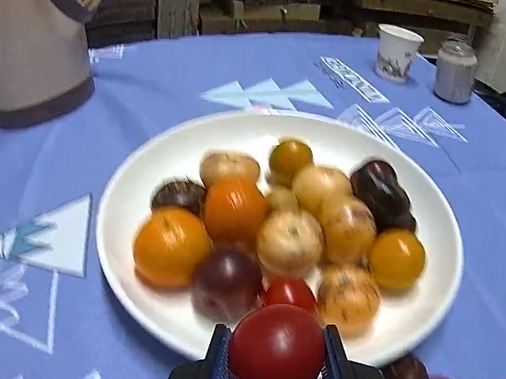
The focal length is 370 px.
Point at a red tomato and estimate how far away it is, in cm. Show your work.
Pixel: (276, 349)
Opposite edges: (228, 353), (324, 353)
Apparent size = 324 - 228 = 96 px
Real size ~ 2.9 cm
Depth = focal length * real size / apparent size = 370 * 2.9 / 96 = 11.2 cm
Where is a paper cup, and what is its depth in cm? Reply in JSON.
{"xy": [400, 44], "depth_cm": 49.3}
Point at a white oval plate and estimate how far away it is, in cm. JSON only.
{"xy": [406, 320], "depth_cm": 21.7}
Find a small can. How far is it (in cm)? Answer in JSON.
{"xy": [456, 60], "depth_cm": 46.2}
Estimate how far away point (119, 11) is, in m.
1.090
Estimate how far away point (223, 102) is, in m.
0.426
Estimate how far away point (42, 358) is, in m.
0.188
